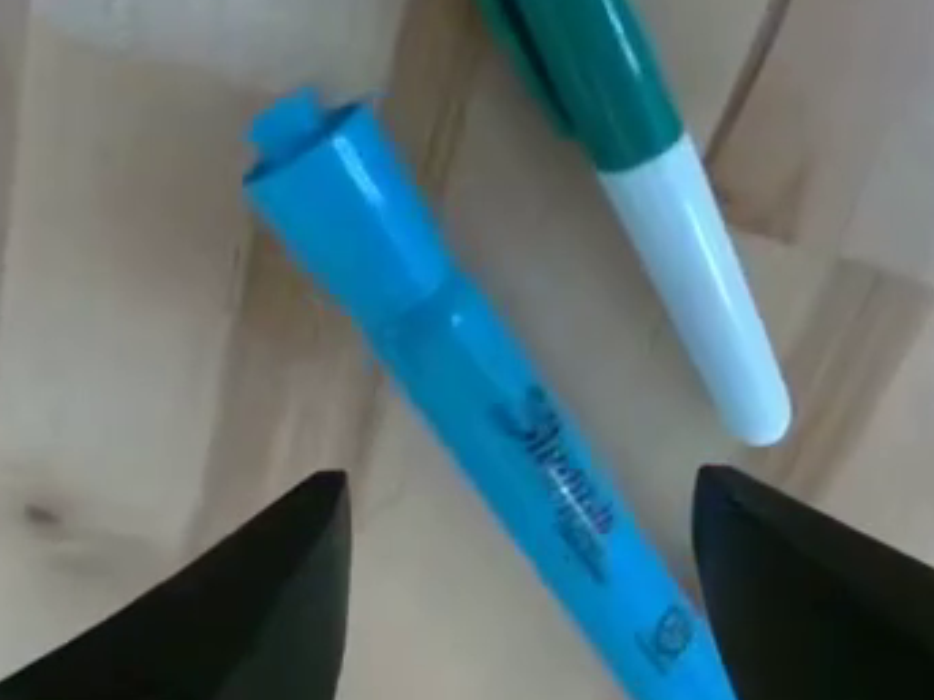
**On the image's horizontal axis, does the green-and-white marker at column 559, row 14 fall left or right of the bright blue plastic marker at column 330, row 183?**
right

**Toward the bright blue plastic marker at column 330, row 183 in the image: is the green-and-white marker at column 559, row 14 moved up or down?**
down

